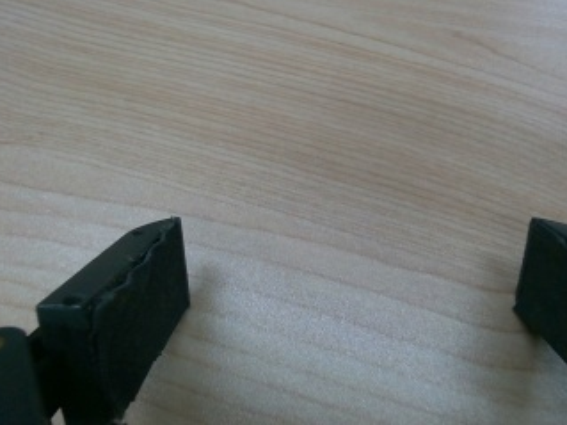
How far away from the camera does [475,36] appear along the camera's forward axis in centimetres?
14.0

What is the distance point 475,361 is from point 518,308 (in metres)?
0.02

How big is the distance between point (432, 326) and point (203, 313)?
5.8cm

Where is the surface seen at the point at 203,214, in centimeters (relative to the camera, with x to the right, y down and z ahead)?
(-2.3, 0.1, 11.3)

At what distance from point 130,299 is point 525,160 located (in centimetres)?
11.5

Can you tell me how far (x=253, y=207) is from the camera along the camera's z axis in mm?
113

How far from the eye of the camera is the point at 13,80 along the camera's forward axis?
0.14 metres

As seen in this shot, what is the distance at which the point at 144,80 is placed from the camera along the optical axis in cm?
14.0

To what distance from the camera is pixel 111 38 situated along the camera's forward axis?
153 mm

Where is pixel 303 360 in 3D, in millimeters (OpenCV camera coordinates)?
(5, 35, 93)

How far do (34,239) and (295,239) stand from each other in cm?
7.3

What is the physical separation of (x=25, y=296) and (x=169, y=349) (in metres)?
0.04

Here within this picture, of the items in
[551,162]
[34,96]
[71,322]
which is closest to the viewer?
[71,322]

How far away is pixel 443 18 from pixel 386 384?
0.14 metres

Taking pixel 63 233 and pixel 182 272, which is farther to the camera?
pixel 63 233

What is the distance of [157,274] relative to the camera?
0.08 m

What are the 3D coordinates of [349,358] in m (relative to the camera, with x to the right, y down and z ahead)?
(0.016, 0.035, 0.092)

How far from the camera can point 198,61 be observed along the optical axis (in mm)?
143

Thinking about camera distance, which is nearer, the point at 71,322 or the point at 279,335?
the point at 71,322

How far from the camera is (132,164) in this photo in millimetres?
124

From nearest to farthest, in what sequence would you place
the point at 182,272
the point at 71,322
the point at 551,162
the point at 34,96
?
the point at 71,322, the point at 182,272, the point at 551,162, the point at 34,96

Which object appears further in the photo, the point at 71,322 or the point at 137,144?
the point at 137,144

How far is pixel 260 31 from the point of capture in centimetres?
14.9
